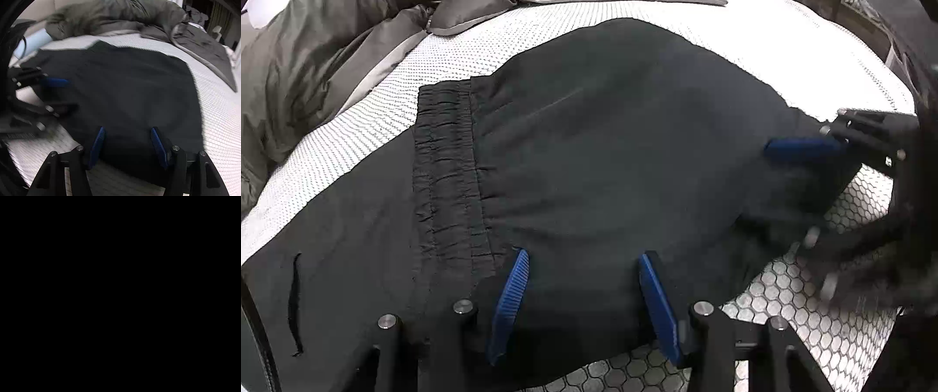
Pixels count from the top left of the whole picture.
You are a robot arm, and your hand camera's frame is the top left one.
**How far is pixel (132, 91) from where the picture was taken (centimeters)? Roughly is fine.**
16 centimeters

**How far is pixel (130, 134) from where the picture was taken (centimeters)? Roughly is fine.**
12 centimeters

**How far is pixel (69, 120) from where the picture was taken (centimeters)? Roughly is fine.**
14 centimeters

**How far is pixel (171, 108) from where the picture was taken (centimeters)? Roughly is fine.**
14 centimeters

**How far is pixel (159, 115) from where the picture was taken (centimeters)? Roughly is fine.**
13 centimeters

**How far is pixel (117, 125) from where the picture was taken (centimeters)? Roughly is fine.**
13 centimeters

